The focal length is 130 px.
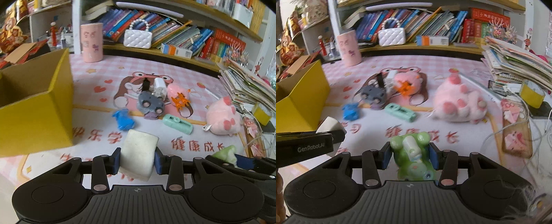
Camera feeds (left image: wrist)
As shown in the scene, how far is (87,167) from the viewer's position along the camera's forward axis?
8.8 cm

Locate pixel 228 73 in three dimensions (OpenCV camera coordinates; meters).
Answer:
(0.414, -0.209, 0.460)

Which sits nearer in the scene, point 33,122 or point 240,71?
point 33,122

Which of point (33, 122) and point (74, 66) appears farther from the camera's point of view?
point (74, 66)

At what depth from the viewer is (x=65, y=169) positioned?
77 millimetres

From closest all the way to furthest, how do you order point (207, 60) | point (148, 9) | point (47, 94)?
point (47, 94) < point (148, 9) < point (207, 60)

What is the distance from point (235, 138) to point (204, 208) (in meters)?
0.34

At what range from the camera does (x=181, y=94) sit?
0.971 feet

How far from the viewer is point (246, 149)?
0.841ft

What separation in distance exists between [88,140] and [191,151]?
0.21 metres

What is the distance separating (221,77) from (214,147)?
45.1cm

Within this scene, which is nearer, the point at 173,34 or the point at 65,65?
the point at 65,65

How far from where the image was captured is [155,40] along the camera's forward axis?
550mm

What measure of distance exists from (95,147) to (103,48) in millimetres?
537

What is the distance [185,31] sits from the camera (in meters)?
0.51

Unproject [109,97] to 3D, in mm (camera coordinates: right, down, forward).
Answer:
(-77, -56, 328)

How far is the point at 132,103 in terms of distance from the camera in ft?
1.06

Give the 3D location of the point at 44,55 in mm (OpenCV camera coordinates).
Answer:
(-254, -169, 244)

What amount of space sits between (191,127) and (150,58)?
17.14 inches

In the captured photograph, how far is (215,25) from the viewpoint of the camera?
0.52 metres

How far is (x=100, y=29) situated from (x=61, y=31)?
50.0 cm

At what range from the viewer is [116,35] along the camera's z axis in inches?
21.49

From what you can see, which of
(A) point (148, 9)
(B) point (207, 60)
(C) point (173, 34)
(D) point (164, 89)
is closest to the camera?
(D) point (164, 89)
